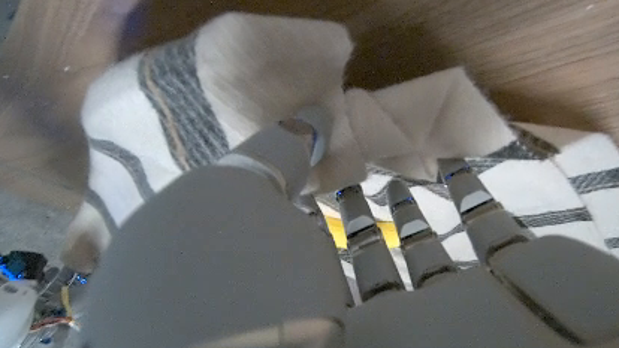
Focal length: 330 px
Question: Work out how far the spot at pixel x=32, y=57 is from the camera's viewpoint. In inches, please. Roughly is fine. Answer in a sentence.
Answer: I'd estimate 12 inches.

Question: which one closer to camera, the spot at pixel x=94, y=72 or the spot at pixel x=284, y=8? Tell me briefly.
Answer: Should be the spot at pixel x=284, y=8.

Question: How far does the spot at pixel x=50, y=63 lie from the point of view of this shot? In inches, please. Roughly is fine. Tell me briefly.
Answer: Somewhere near 12 inches.

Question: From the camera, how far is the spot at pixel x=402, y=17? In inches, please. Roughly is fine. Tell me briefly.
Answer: Around 7 inches.

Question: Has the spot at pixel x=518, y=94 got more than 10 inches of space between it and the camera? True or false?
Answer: false

